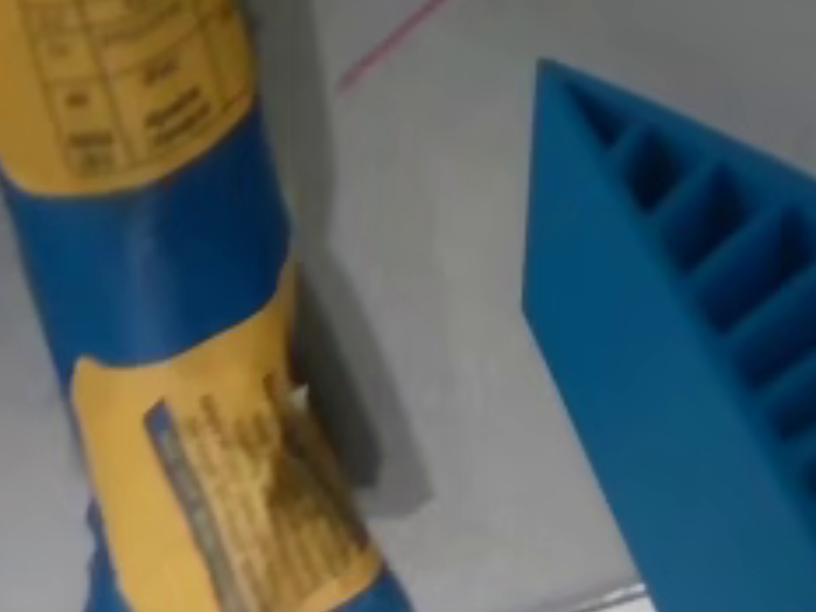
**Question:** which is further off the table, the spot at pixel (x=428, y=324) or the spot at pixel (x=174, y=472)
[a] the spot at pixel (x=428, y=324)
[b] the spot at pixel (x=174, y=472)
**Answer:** [b]

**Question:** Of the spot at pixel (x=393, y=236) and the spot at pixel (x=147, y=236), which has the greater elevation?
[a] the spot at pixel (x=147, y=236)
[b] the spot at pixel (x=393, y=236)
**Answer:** [a]

